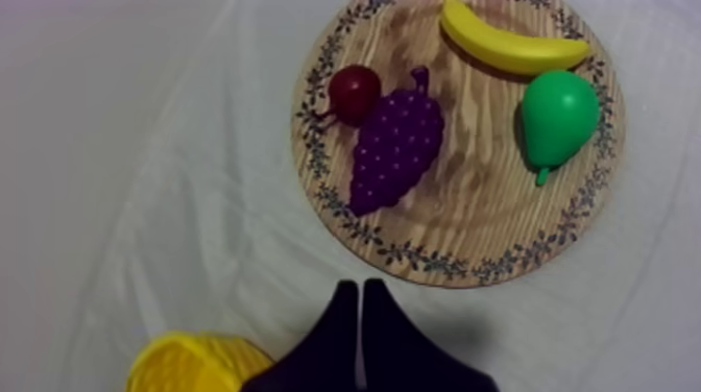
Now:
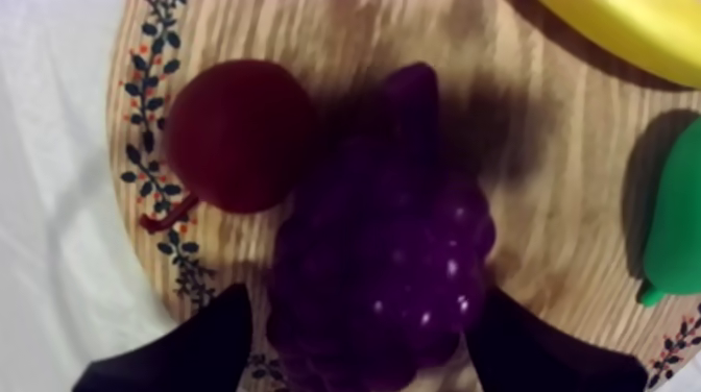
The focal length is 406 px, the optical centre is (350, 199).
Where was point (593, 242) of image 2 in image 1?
[501, 149]
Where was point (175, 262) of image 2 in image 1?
[312, 152]
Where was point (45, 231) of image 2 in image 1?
[233, 150]
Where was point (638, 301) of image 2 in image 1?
[537, 185]
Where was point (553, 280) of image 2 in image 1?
[483, 168]
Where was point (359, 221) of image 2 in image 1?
[389, 105]
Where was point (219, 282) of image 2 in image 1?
[330, 161]
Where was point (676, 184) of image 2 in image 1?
[523, 105]
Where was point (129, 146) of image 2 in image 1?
[304, 102]
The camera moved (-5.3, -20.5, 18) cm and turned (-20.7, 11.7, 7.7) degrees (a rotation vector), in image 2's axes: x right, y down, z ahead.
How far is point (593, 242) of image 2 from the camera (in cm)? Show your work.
Same point in image 1: (501, 149)
Lens distortion: too large to triangulate
Depth by eye ≈ 15.3 cm
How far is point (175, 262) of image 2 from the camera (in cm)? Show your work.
Same point in image 1: (312, 152)
Lens distortion: too large to triangulate
Depth by eye ≈ 17.0 cm
